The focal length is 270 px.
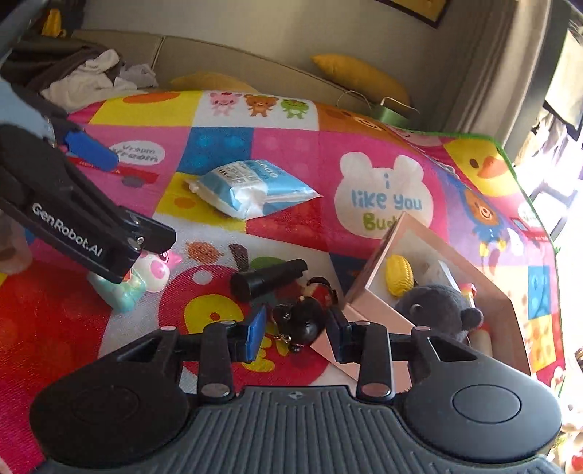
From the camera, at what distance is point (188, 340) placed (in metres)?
0.083

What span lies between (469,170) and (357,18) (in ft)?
3.001

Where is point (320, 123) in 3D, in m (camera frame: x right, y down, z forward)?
(0.037, -0.189, 0.384)

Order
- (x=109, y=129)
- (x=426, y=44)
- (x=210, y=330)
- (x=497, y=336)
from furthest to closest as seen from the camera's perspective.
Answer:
(x=426, y=44), (x=109, y=129), (x=497, y=336), (x=210, y=330)

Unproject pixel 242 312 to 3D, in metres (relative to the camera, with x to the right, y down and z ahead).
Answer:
(-0.039, 0.048, 0.194)

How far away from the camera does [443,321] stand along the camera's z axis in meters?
0.182

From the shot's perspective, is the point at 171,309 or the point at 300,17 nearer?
the point at 171,309

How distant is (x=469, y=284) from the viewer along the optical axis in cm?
26.7

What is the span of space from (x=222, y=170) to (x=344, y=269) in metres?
0.171

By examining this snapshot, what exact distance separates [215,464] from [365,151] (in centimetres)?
40.1

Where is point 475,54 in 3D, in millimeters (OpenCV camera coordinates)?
(545, -586, 529)

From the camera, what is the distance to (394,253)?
1.041 ft

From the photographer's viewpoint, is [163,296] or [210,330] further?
[163,296]

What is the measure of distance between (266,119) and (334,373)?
0.353 m

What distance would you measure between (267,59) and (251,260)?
1008mm

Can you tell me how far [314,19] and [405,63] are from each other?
0.461m

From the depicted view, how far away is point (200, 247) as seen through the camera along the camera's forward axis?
0.753 ft

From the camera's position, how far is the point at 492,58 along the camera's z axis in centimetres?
43.7

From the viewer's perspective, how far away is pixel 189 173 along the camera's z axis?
320mm

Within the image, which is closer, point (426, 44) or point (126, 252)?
point (126, 252)

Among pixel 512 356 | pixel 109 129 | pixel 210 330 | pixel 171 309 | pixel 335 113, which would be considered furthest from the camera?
pixel 335 113

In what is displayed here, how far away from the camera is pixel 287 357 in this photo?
0.584 feet

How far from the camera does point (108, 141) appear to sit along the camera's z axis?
1.004ft
